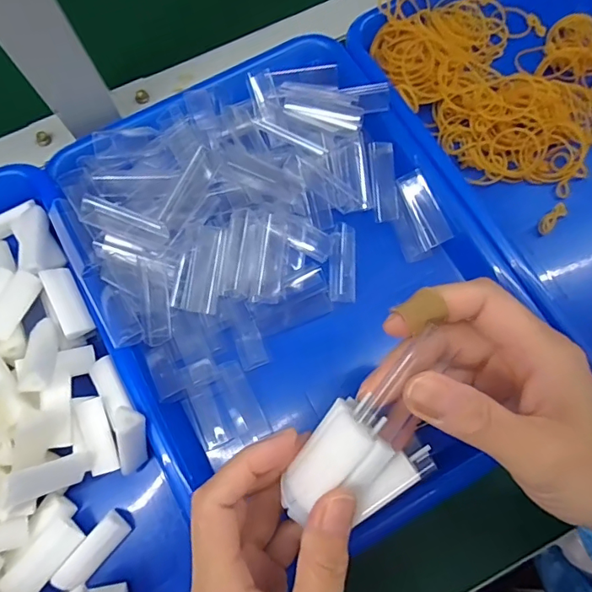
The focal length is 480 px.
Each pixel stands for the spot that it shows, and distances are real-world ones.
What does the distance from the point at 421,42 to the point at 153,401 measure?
0.323m

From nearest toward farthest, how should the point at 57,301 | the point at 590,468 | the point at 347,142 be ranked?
the point at 590,468, the point at 57,301, the point at 347,142

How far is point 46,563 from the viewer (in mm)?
277

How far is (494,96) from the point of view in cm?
35.6

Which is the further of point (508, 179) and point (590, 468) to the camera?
point (508, 179)

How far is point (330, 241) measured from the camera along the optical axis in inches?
13.25

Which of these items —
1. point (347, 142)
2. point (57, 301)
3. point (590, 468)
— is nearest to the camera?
point (590, 468)

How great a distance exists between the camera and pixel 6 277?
1.023 feet

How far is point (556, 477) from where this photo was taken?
19.5 centimetres

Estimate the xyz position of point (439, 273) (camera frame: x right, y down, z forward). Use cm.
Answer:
(10.3, -1.6, 34.5)

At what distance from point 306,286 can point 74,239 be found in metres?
0.156

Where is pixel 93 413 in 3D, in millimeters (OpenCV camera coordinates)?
(-126, 73, 300)

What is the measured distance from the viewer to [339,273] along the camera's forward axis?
335mm

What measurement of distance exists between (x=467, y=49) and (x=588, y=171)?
13.3 centimetres

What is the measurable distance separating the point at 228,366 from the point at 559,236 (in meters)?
0.253

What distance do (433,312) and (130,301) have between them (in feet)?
0.628

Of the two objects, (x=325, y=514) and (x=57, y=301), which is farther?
(x=57, y=301)

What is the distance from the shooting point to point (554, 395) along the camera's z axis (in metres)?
0.202

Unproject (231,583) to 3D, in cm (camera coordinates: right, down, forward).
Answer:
(-2.7, 11.9, 19.9)

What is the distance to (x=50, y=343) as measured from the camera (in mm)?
306

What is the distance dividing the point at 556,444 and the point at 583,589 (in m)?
0.163

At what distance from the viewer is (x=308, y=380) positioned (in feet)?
1.074

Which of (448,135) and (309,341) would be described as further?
(448,135)
